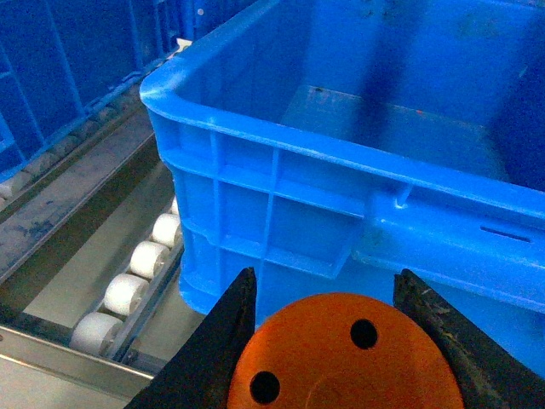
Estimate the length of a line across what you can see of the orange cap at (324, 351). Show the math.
Physical size ≈ 4.1 cm
Opposite edges: (243, 351), (440, 351)
Size in pixels = 440 - 243 = 197 px
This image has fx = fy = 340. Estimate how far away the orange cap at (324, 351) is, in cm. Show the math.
Distance from the camera = focal length · physical size / size in pixels = 340 · 4.1 / 197 = 7.1 cm
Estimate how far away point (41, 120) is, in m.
0.349
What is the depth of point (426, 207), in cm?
13.2
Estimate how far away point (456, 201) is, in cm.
13.0
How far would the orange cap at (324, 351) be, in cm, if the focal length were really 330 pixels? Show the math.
Distance from the camera = focal length · physical size / size in pixels = 330 · 4.1 / 197 = 6.9 cm
